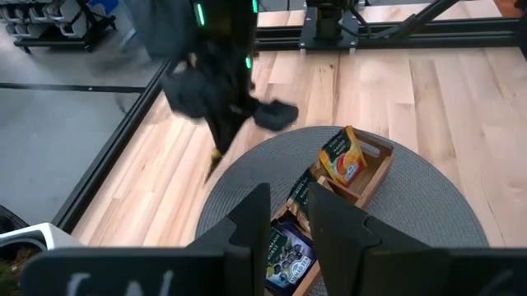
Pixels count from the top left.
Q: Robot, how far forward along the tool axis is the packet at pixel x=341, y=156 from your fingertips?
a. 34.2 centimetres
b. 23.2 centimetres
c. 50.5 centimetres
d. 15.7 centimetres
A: b.
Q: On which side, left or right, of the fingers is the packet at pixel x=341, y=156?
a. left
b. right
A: b.
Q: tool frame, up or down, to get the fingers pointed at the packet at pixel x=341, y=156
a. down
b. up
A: a.
